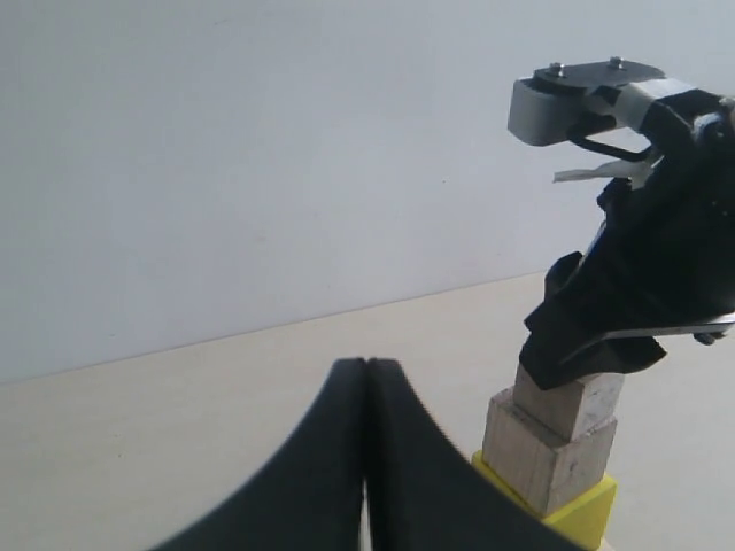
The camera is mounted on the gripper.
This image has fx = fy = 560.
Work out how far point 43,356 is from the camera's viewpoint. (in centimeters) 61.7
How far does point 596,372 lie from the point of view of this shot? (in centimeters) 27.2
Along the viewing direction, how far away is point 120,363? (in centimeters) 64.2
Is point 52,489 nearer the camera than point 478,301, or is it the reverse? point 52,489
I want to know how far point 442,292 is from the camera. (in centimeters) 78.0
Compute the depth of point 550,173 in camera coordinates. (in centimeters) 75.7
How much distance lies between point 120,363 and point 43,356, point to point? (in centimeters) 7.7
